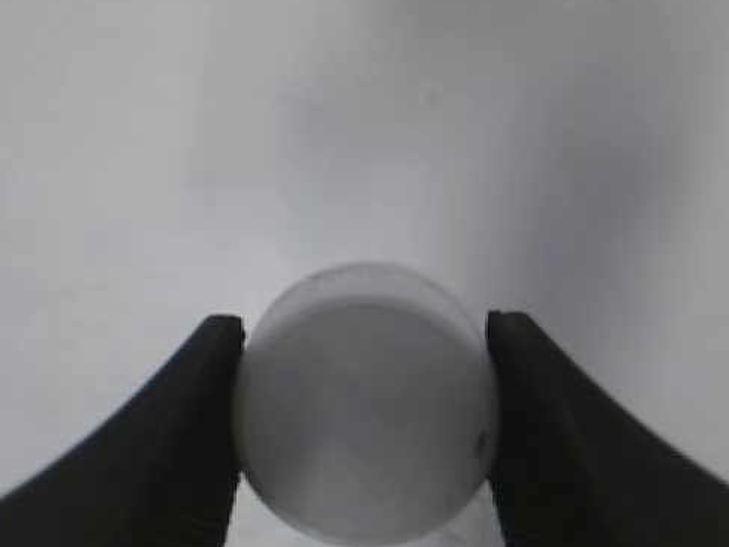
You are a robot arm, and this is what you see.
Which one is farther, camera-wise: the spot at (455, 108) or the cap located at (365, 405)? Tell me briefly.
Answer:
the spot at (455, 108)
the depth at the spot at (99, 18)? Tell me briefly.
Answer:
Close to 21.0 cm.
What's the distance to the spot at (708, 35) from the camera position? Tell me briefly.
Answer:
Close to 20.9 cm.
Does the spot at (15, 318) fall at a range of less than 50 cm from the camera? Yes or no?
Answer:
yes
From the camera, how far is the spot at (65, 301)? Tell me briefly.
Answer:
Its depth is about 22.6 cm.
distance from camera to the spot at (3, 92)? Tell me briefly.
Answer:
21.4 cm or so.
The spot at (401, 180) — depth? Tell me briefly.
Answer:
Its depth is about 21.9 cm.
Distance of the cap located at (365, 405) relative to the spot at (708, 35)? Tell me briefly.
Answer:
17.0 cm
